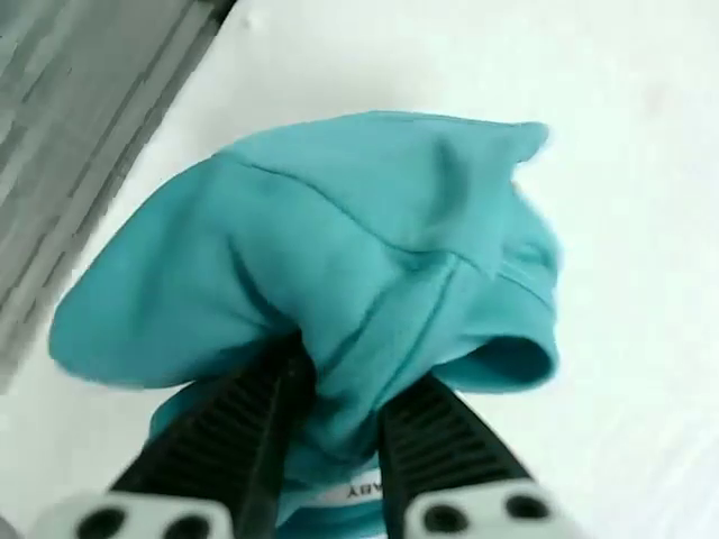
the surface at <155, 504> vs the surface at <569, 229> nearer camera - the surface at <155, 504>
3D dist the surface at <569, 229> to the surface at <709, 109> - 0.099m
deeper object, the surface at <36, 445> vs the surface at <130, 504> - the surface at <36, 445>
